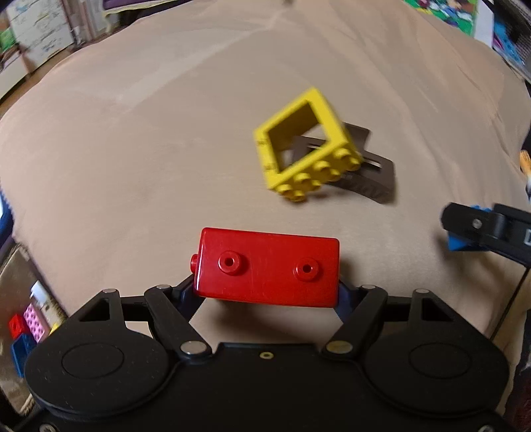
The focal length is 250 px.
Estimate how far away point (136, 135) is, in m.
0.230
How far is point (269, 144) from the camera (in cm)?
18.4
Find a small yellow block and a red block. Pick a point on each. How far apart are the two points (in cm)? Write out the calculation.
Small yellow block: pixel (323, 165), depth: about 15.3 cm
Red block: pixel (238, 266), depth: about 10.9 cm
Gap across the image: about 7.3 cm
Depth gap = 15.3 - 10.9 = 4.4 cm
Straight-line distance = sqrt(gap across the image^2 + depth gap^2) = sqrt(7.3^2 + 4.4^2) = 8.5 cm
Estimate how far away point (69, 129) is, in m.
0.250
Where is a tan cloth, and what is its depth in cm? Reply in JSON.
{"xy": [129, 150], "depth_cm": 22.1}
